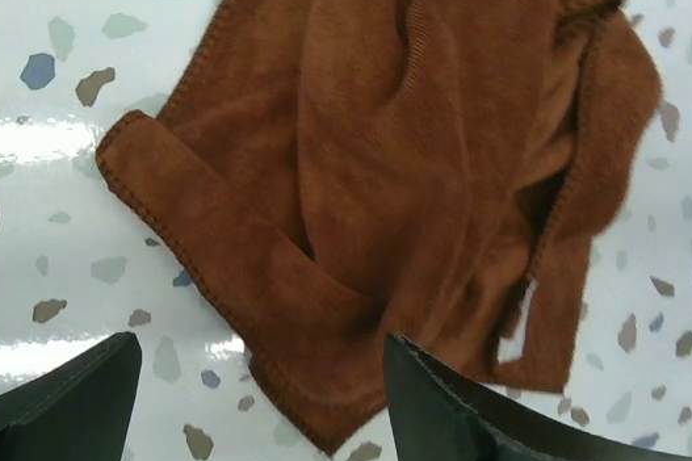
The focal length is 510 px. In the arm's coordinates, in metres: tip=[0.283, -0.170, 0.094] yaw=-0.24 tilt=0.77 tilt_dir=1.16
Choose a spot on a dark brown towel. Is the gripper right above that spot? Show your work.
Dark brown towel: at (390, 143)
Spot straight below the gripper: (238, 305)
Offset right in the picture ≈ 0.054 m
Offset up in the picture ≈ 0.065 m
Picture right, in the arm's axes = (cos(yaw), sin(yaw)) = (cos(-0.24), sin(-0.24)) = (0.971, -0.238)
Picture up, in the arm's axes = (-sin(yaw), cos(yaw)) = (0.238, 0.971)
Move = offset right · picture right + offset up · picture up = 0.054 · (0.971, -0.238) + 0.065 · (0.238, 0.971) = (0.068, 0.050) m
New position = tip + move = (0.283, -0.170) + (0.068, 0.050) = (0.351, -0.120) m
Distance to move = √(0.068² + 0.050²) = 0.084 m
Lined up (within 0.02 m)? 0.084 ≥ 0.02, so no
